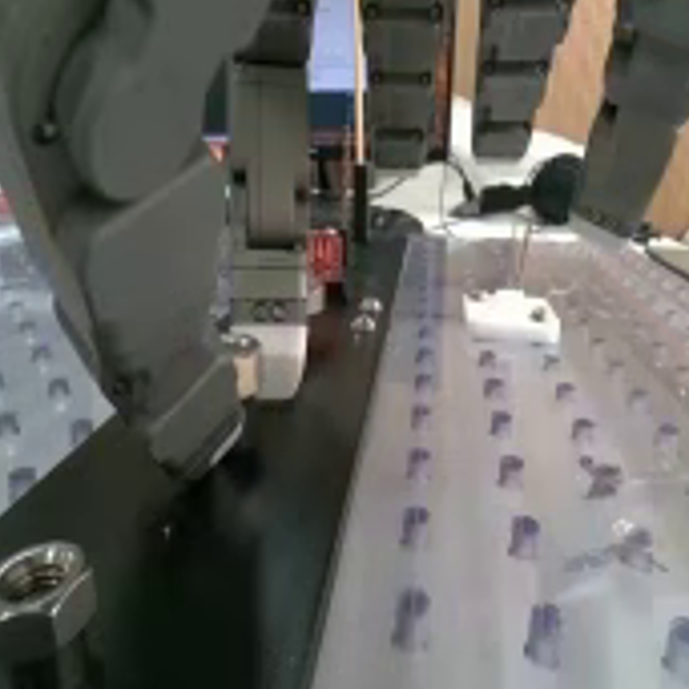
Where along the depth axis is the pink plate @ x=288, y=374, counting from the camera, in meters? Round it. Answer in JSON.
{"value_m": null}
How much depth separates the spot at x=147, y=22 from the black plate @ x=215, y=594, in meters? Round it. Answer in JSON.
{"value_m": 0.04}
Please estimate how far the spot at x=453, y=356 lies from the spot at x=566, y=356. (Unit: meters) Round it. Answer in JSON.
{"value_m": 0.05}
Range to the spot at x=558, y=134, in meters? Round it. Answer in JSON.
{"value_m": 2.40}
